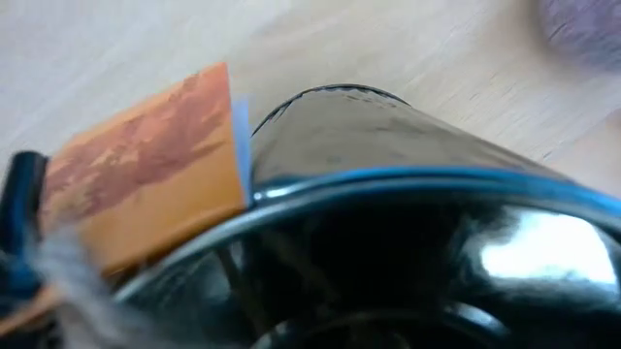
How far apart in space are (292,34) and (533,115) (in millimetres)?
106

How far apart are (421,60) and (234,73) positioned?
0.245ft

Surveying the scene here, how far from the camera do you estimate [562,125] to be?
0.439ft

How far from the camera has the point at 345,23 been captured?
122 millimetres

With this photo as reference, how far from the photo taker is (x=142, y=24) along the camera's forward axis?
0.387 feet

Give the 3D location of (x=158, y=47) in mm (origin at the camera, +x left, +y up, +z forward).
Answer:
(59, 50, 120)

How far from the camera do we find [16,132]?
12.5cm

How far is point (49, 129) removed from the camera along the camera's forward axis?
12.4cm

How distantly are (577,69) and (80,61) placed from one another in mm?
200

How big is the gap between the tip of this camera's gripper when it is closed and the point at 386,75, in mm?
65

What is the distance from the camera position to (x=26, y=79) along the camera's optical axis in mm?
120

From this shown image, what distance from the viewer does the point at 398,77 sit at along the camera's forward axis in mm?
126

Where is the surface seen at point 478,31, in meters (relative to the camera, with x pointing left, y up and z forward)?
(-0.066, 0.059, 0.125)

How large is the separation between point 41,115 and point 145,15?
58 mm

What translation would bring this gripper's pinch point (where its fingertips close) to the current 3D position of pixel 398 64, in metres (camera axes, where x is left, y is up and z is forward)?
(-0.024, 0.064, 0.016)

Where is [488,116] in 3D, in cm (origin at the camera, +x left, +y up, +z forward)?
(-7.4, 2.6, 13.1)

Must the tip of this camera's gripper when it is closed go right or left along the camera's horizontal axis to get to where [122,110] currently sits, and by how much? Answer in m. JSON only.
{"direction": "left", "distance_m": 0.086}

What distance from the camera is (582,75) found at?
0.130 meters

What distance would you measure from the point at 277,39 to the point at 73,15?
0.251 feet

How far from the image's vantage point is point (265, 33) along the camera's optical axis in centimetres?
12.1

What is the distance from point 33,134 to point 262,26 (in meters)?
0.102
